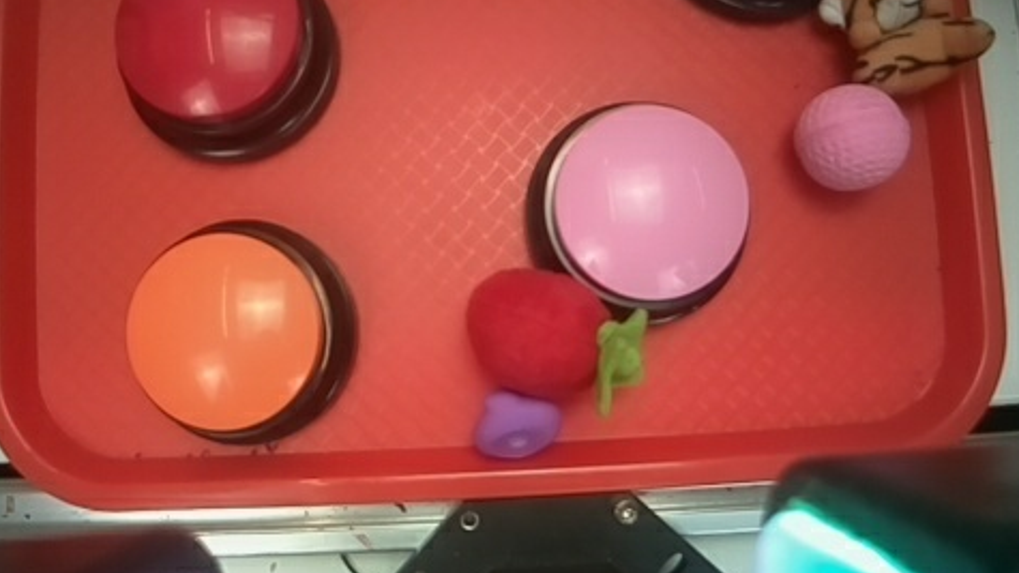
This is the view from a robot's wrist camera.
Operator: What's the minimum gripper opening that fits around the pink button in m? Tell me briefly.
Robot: Roughly 0.076m.
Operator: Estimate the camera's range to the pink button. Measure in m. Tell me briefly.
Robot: That's 0.252m.
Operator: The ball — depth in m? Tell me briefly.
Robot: 0.263m or so.
